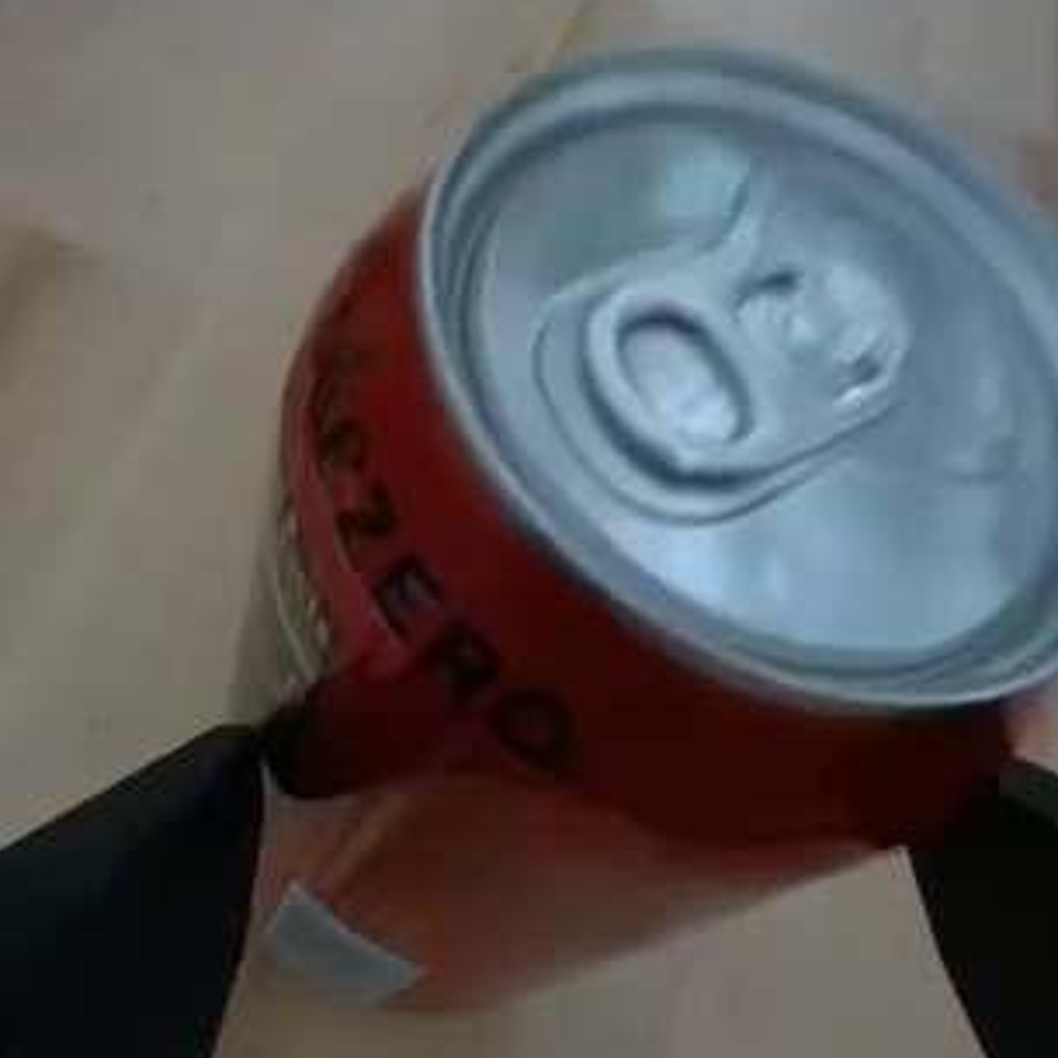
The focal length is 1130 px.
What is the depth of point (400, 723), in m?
0.083
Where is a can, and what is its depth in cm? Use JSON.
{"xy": [712, 504], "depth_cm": 7.5}
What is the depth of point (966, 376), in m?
0.085
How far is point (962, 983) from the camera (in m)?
0.097
